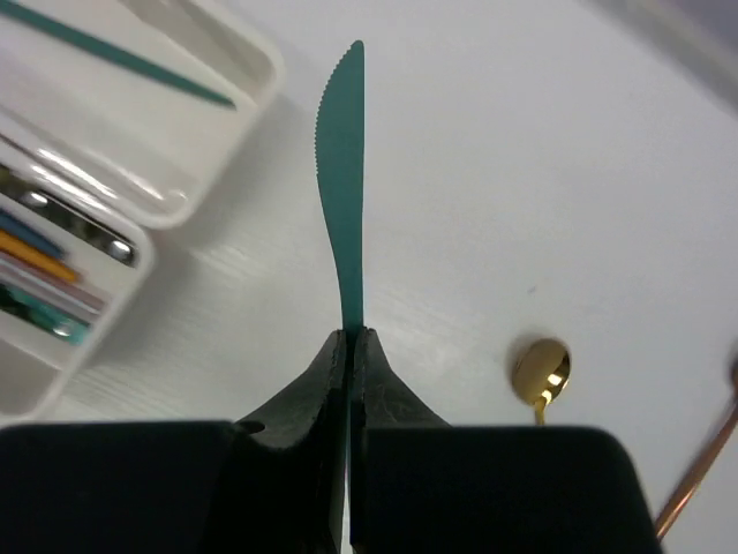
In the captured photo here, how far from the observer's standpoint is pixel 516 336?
0.28 meters

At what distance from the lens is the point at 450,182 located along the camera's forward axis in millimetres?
275

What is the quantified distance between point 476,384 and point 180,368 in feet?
0.57

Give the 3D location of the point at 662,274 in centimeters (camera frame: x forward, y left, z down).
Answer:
(30.3, -19.6, -0.4)

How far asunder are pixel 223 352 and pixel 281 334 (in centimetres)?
3.4

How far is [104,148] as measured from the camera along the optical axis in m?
0.23

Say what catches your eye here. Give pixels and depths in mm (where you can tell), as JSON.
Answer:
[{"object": "teal knife", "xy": [343, 173]}, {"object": "containers", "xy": [236, 69], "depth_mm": 238}, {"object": "gold spoon", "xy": [542, 374], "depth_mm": 277}]

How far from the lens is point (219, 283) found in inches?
9.94

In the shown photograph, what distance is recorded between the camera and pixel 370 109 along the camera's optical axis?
0.27 m

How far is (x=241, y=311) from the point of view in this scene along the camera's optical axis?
0.837ft

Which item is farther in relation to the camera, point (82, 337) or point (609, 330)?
point (609, 330)

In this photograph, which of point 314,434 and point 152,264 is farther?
point 152,264

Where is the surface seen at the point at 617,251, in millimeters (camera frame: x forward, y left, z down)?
(297, -162, -19)

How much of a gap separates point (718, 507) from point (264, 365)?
0.33 meters

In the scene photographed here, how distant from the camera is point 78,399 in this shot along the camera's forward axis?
0.790ft

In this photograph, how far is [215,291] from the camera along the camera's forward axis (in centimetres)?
25.2

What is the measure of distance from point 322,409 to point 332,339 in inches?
1.98

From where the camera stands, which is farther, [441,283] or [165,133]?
[441,283]
